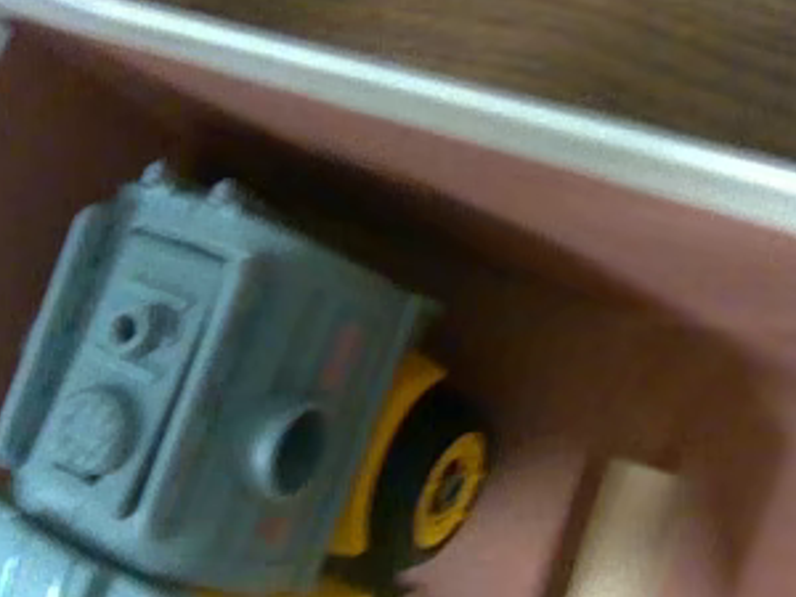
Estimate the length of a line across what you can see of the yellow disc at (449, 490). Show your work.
True size ≈ 2.3 cm
Edge pixels: (421, 548), (478, 434)
Size in the image = √((478 − 421)² + (548 − 434)²) = 127 px
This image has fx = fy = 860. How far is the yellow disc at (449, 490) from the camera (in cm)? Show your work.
Depth = focal length × true size ÷ size in the image = 860 × 2.3 ÷ 127 = 15.6 cm
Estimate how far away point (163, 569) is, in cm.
11.7
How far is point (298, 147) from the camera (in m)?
0.127
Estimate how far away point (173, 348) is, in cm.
11.6
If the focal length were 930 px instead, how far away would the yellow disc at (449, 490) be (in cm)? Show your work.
Depth = focal length × true size ÷ size in the image = 930 × 2.3 ÷ 127 = 16.8 cm
